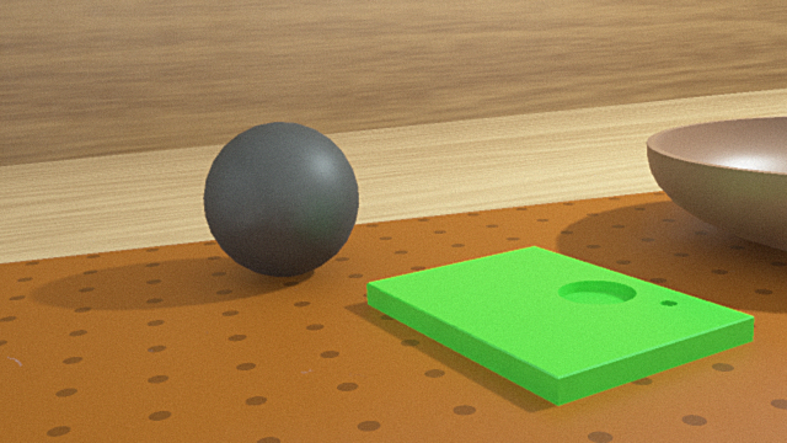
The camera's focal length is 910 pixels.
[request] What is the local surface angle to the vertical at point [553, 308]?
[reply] 90 deg
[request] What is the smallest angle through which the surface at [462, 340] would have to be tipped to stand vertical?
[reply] 1 deg
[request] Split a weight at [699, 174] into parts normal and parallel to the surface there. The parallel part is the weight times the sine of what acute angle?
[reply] 86 deg
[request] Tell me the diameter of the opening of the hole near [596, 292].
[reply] 3 centimetres
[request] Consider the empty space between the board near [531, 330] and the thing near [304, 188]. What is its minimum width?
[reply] 3 centimetres
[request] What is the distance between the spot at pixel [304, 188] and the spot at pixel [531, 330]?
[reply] 12 centimetres
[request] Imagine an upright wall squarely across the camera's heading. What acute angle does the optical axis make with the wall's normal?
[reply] 14 deg
